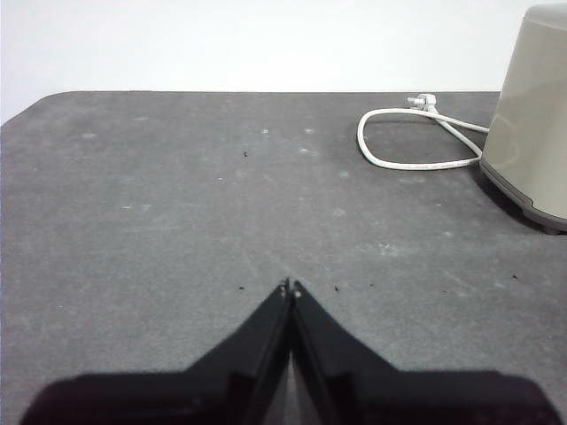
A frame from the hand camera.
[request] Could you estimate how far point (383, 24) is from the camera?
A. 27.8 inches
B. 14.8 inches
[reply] A.
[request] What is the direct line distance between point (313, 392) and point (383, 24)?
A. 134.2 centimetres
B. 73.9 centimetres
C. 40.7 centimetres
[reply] B.
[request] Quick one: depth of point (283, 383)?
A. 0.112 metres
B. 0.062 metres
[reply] A.
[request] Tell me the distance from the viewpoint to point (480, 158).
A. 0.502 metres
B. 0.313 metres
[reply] A.
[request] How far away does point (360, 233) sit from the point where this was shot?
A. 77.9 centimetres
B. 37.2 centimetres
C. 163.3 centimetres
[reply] B.
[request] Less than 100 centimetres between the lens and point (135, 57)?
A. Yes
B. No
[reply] A.
